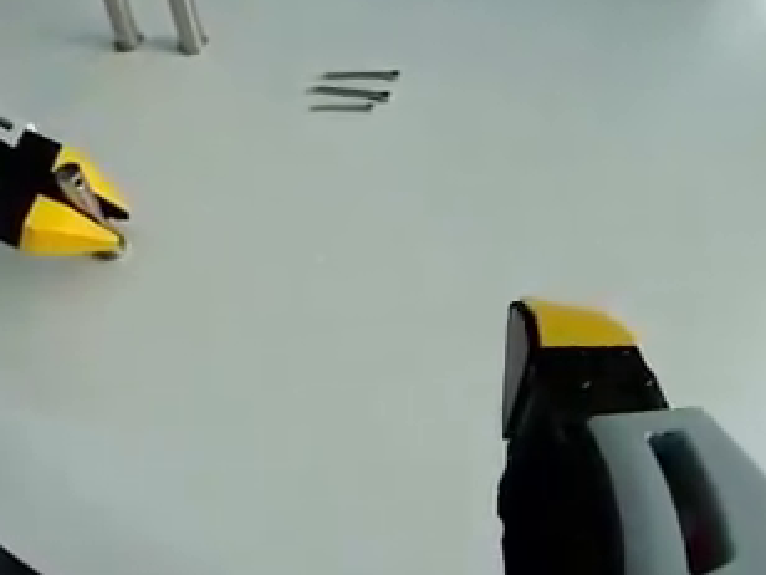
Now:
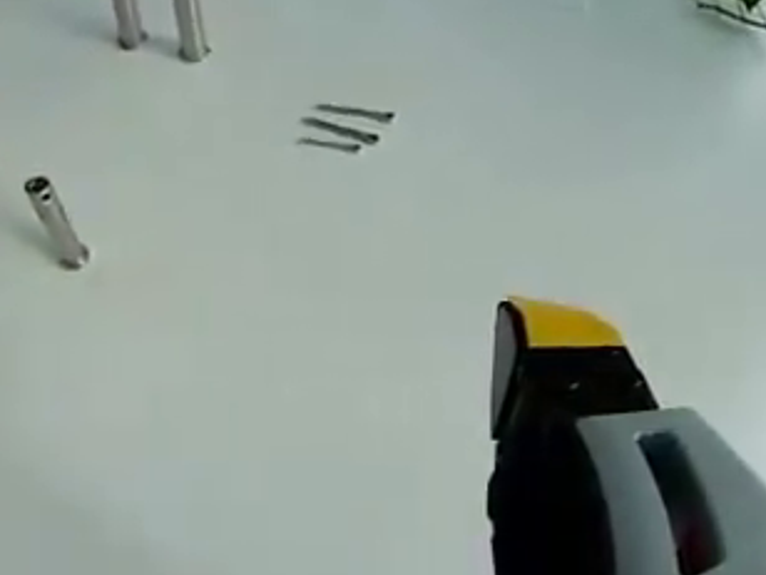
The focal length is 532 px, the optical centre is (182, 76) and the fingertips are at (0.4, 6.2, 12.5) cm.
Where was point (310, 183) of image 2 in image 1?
[323, 149]
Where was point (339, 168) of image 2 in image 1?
[351, 130]
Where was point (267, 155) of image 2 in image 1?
[278, 127]
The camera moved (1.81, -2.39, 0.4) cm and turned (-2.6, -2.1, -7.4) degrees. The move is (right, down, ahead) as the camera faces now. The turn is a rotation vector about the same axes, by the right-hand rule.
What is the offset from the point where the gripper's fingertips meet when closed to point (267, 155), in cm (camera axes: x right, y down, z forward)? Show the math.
Match in image 1: (278, 127)
Lens distortion: small
Corrected for the turn = (278, 127) rotated by (2.6, 2.1, 7.4) degrees = (292, 116)
Parallax in y = 116 - 155 = -39 px
Pixels from centre = 116 - 76 = 40 px
Depth = (focal length * move down - pixels from centre * move ahead) / parallax = (532 * (-2.39) - 40 * 0.4) / (-39) = (-1271.48 - 16) / (-39) = -1287.48 / (-39) = 33.0 cm
Right of the camera = (x - centre x) * depth / focal length = (267 - 182) * 33.0 / 532 = 5.3 cm
Down from the camera = (y - centre y) * depth / focal length = (155 - 76) * 33.0 / 532 = 4.9 cm
Offset = (right, down, depth) - fingertips = (5.3, 4.9, 33.0) - (0.4, 6.2, 12.5) = (4.9, -1.3, 20.5) cm
Is that point where the fingertips would close? no
